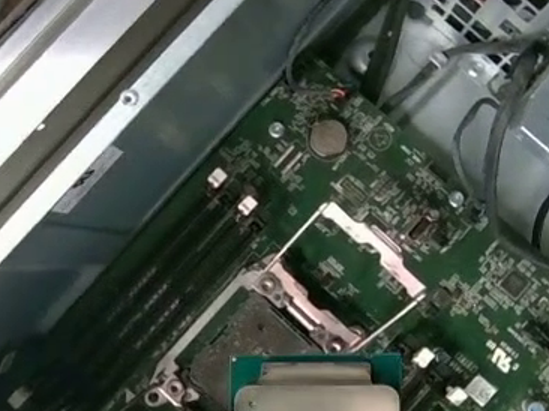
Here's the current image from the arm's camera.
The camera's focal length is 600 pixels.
**The cpu cover located at (x=371, y=237) from the socket located at (x=240, y=330), distance?**
3.2 in

**Is it more than 20 in from the camera to the point at (x=110, y=368)? (Y/N)**
N

**Between the cpu cover located at (x=371, y=237) and the point at (x=96, y=177), which is nearer the lens?**
the point at (x=96, y=177)

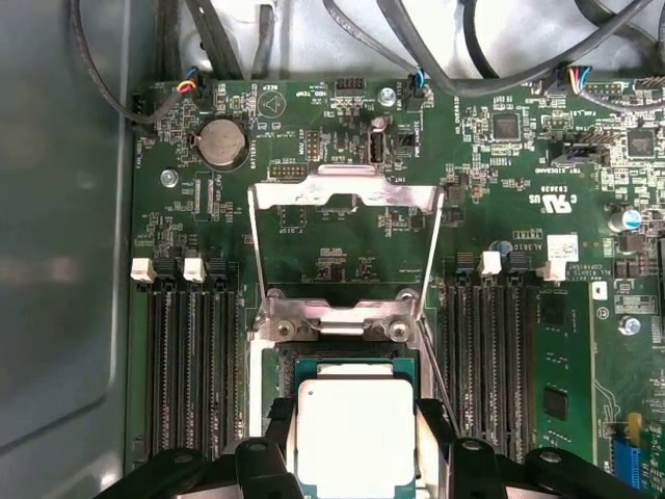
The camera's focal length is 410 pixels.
**The point at (x=185, y=306) from the cpu located at (x=355, y=430), distance?**
3.3 in

**Is it more than 10 in from the camera to the cpu located at (x=355, y=430)? (Y/N)**
N

